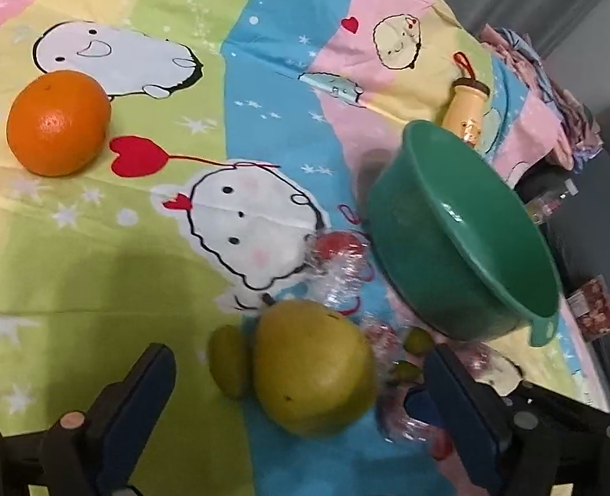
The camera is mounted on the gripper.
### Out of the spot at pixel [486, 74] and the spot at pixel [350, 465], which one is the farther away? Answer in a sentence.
The spot at pixel [486, 74] is further away.

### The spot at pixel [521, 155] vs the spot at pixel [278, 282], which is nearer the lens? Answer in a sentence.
The spot at pixel [278, 282] is closer to the camera.

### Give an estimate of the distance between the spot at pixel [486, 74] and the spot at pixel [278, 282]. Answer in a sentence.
They're about 61.0 cm apart.

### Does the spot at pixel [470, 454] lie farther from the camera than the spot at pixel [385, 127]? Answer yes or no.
No

